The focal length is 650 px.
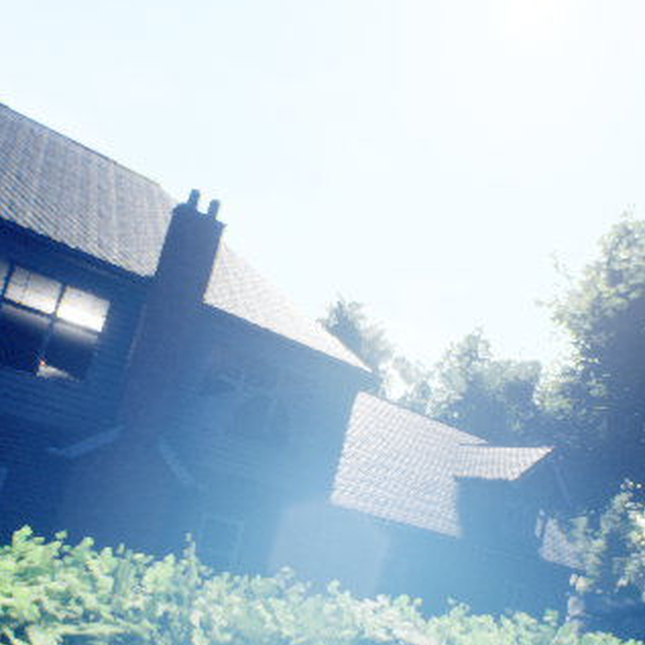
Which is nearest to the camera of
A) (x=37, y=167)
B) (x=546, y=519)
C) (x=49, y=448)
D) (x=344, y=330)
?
(x=49, y=448)

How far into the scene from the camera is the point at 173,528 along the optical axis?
45.3 feet

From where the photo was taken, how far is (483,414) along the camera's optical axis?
2837 inches

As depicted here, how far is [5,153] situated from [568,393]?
52352mm

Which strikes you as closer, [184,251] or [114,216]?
[184,251]

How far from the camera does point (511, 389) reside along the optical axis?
64950mm

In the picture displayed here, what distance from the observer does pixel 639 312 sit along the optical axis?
4444 centimetres

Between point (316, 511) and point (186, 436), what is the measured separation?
379cm

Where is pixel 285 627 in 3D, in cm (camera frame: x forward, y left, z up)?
(461, 28, -229)

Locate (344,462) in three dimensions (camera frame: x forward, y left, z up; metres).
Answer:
(17.73, -0.65, -3.97)

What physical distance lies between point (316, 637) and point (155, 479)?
940 centimetres

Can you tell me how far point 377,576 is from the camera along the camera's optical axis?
54.2ft

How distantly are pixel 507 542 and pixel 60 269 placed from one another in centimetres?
1429

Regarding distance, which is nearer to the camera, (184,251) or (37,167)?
(184,251)

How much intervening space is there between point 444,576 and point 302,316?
8.30 m

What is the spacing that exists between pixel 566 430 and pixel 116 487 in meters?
55.9

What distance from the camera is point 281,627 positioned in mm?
4637

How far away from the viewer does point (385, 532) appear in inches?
653

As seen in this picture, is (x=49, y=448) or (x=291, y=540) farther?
(x=291, y=540)

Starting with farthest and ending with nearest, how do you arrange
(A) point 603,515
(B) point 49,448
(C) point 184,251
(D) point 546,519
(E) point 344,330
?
(A) point 603,515 → (E) point 344,330 → (D) point 546,519 → (C) point 184,251 → (B) point 49,448

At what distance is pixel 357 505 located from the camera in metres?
16.1

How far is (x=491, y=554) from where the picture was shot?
18.4 m

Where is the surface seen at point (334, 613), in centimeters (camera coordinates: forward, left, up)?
(465, -9, -221)
